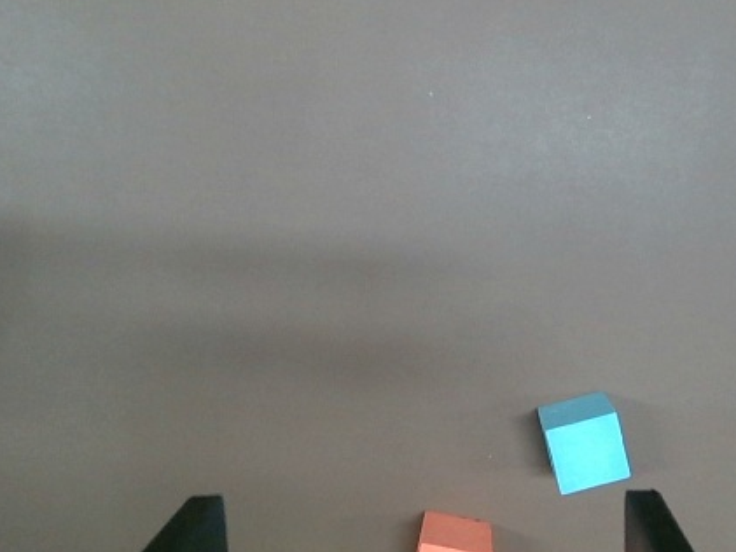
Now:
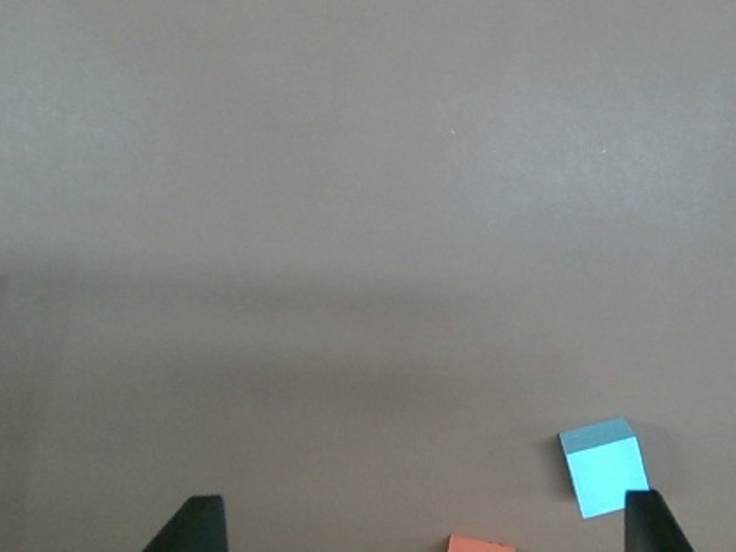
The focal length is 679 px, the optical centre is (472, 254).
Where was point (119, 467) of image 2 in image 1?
[77, 443]
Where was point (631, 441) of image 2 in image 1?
[611, 416]
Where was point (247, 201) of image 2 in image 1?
[211, 164]
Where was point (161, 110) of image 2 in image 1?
[117, 65]
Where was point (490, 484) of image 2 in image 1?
[466, 460]
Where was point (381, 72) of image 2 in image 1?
[355, 28]
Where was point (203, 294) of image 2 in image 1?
[165, 262]
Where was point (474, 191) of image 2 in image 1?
[453, 157]
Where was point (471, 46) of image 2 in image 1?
[451, 2]
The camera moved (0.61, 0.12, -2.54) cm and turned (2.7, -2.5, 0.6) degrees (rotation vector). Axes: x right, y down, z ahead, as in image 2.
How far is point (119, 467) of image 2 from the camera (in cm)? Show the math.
In image 1: (77, 443)
Lens distortion: small
Without the rotation = (77, 443) rotated by (-2.7, 2.5, -0.6) degrees = (113, 477)
Shift in y = 477 − 467 = 10 px
Pixels from centre = 477 − 254 = 223 px
Depth = (focal length × move down − pixels from centre × move ahead) ÷ shift = (679 × 0.12 − 223 × (-2.54)) ÷ 10 = (81.48 − (-566.42)) ÷ 10 = 647.9 ÷ 10 = 64.8 cm
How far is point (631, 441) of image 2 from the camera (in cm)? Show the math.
In image 1: (611, 416)
Lens distortion: small
Without the rotation = (611, 416) rotated by (-2.7, 2.5, -0.6) degrees = (646, 450)
Shift in x = 646 − 631 = 15 px
Pixels from centre = 646 − 472 = 174 px
Depth = (focal length × move right − pixels from centre × move ahead) ÷ shift = (679 × 0.61 − 174 × (-2.54)) ÷ 15 = (414.19 − (-441.96)) ÷ 15 = 856.15 ÷ 15 = 57.1 cm
